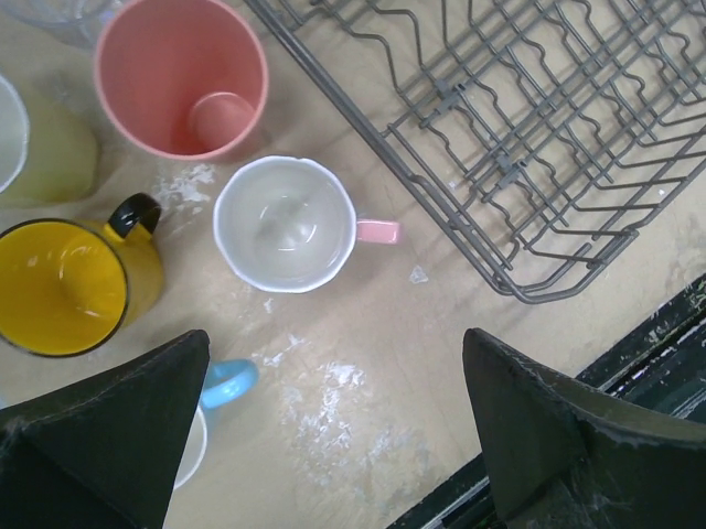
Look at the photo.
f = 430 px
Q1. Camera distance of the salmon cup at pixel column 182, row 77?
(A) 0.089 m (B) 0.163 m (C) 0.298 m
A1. (C)

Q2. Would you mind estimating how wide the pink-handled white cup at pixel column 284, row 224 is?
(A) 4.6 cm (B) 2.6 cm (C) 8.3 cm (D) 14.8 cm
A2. (C)

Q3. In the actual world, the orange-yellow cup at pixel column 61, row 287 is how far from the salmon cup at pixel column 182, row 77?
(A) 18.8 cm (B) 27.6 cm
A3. (A)

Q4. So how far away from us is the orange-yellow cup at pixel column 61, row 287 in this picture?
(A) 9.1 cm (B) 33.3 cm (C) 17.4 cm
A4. (B)

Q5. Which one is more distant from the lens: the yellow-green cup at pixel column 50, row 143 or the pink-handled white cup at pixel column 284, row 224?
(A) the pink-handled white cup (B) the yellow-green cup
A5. (A)

